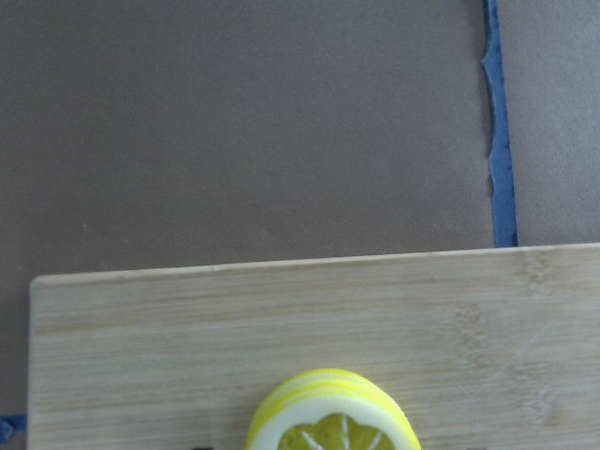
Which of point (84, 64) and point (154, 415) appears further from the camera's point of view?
point (84, 64)

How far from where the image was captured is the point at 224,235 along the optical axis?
0.573 ft

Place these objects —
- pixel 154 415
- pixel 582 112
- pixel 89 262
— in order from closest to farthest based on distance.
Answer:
1. pixel 154 415
2. pixel 89 262
3. pixel 582 112

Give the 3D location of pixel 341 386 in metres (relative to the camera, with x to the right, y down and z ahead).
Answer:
(0.013, 0.052, 0.138)

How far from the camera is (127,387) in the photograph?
0.150m

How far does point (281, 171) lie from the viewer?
179mm

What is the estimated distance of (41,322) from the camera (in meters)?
0.151

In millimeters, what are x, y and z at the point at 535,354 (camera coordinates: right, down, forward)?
(85, 48, 157)

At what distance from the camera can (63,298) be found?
15.3cm

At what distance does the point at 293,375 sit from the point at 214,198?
7.6 centimetres

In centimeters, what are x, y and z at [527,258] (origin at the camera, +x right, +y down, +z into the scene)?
(8.4, 1.3, 16.2)

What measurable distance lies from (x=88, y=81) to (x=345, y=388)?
15.6cm

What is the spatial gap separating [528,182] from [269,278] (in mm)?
118

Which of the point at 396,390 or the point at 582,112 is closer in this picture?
the point at 396,390

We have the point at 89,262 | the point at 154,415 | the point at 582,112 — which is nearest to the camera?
the point at 154,415

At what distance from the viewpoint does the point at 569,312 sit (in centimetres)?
16.0

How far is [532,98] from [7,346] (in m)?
0.238

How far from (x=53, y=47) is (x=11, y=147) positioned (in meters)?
0.045

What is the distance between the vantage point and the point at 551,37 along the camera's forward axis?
19.4 cm

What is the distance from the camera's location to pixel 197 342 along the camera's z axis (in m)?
0.153

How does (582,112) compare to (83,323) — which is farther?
(582,112)

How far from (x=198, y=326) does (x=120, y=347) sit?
2.8cm

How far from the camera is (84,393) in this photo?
14.8 centimetres
